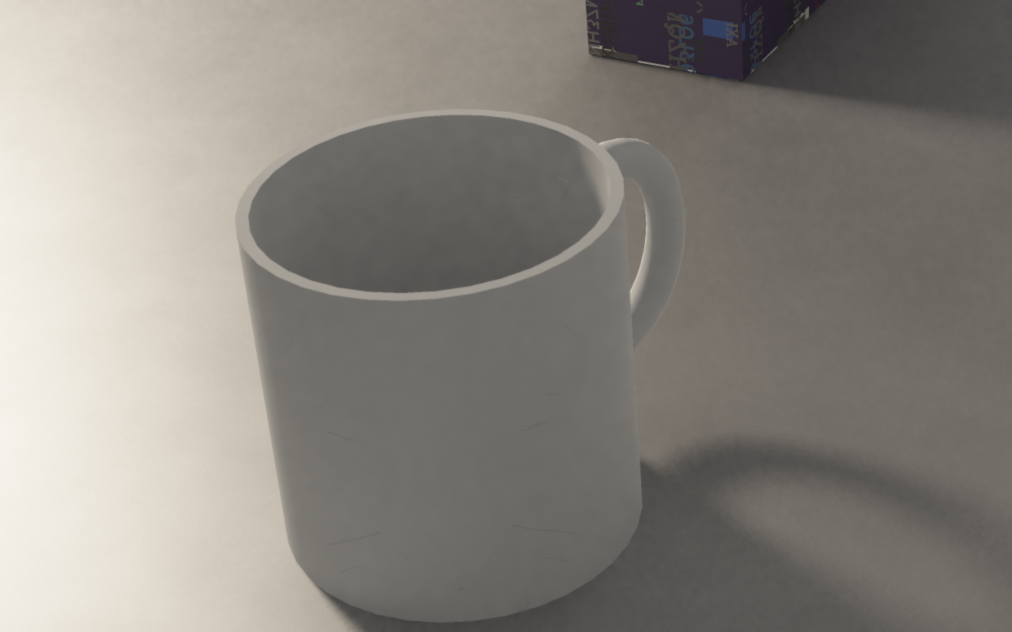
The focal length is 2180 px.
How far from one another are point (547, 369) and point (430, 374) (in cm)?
2.6

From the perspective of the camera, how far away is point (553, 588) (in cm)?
50.0

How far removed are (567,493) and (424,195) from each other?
0.089 meters

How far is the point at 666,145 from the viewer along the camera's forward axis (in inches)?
27.02

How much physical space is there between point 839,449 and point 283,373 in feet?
0.482

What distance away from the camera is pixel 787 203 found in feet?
2.130

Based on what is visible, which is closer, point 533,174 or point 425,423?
point 425,423

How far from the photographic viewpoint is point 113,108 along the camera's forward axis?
741 millimetres

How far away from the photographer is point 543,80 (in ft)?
2.405

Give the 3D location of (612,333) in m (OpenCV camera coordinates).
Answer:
(0.024, 0.004, 0.484)

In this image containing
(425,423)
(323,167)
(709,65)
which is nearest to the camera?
(425,423)

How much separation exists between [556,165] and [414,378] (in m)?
0.080

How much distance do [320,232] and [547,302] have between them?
0.280ft

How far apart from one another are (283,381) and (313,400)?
0.010 m

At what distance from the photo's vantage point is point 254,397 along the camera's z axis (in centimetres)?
58.3

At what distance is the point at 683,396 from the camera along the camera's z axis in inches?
22.34

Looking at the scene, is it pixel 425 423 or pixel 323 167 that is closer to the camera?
pixel 425 423

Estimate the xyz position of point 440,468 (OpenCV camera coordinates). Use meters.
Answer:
(-0.014, 0.033, 0.475)

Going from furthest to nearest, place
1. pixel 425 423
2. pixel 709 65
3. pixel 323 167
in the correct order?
pixel 709 65
pixel 323 167
pixel 425 423

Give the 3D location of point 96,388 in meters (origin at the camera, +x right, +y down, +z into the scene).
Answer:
(-0.111, 0.020, 0.593)

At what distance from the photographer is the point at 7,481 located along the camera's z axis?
0.559m

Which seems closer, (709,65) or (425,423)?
(425,423)

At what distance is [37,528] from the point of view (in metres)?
0.541
